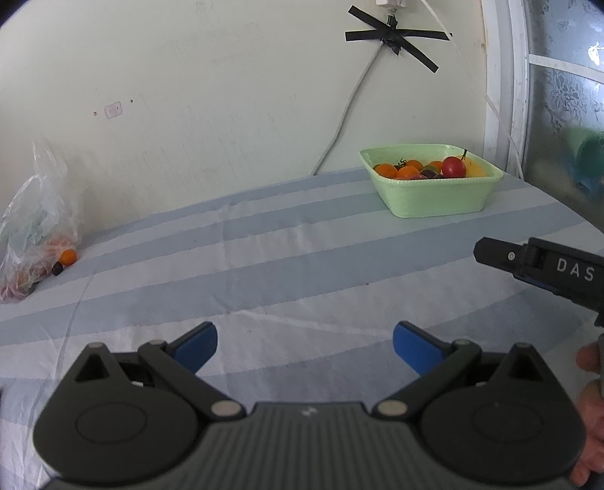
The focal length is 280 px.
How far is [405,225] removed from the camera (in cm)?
30.3

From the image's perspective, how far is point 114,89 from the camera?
1.048ft

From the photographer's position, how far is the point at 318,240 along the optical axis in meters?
0.303

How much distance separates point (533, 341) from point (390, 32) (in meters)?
0.496

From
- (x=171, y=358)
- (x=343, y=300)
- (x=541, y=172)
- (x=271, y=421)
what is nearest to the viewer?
(x=271, y=421)

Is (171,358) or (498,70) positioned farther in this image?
(498,70)

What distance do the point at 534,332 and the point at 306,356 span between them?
0.599 ft

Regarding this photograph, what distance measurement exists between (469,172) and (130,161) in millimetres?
521

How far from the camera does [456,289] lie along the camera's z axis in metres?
0.218

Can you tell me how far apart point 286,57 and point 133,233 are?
1.259ft

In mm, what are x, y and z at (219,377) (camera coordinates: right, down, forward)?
(-65, 84, 182)

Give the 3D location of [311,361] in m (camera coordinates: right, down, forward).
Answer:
(0.001, 0.070, 0.186)

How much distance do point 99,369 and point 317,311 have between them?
0.171m

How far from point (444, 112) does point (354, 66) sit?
0.215m

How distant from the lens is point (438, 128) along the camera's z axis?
19.26 inches

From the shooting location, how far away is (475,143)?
1.715 ft

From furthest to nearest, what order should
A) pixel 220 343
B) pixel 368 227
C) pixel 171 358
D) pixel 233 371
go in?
pixel 368 227 → pixel 220 343 → pixel 233 371 → pixel 171 358

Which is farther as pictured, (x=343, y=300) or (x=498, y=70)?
(x=498, y=70)

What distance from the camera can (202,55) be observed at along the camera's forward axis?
334 millimetres

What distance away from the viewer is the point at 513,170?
1.634 feet

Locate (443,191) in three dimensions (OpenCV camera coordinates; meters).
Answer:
(0.147, -0.076, 0.279)

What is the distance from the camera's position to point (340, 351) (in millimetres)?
190

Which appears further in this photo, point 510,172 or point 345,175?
point 510,172
